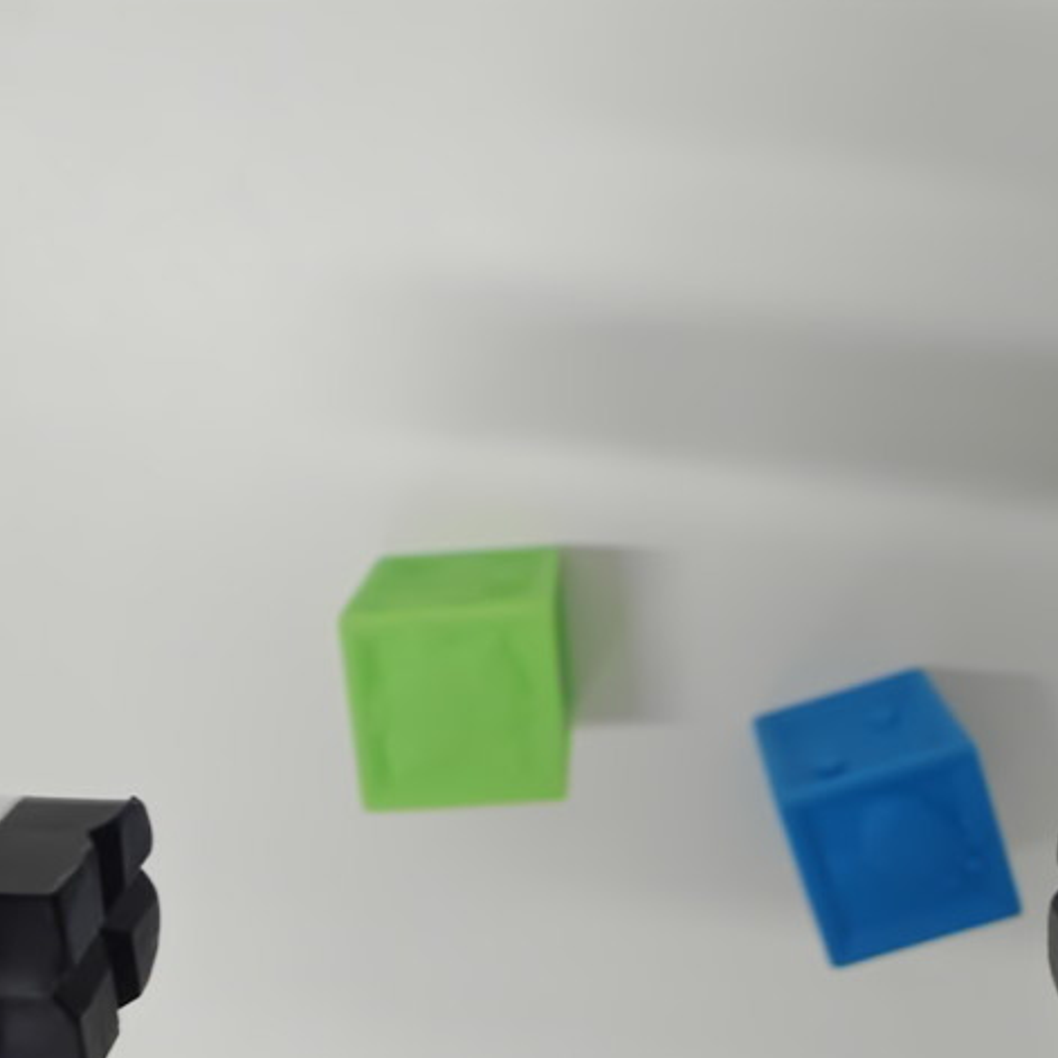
Counting pixel columns from the left edge, does the green cube at (459, 675) sit in a lower-numbered column than the blue cube at (886, 814)?
yes
Which side of the blue cube at (886, 814), right or left, should a spoon go if it must sit between the blue cube at (886, 814) and the green cube at (459, 675) in the picture?
left
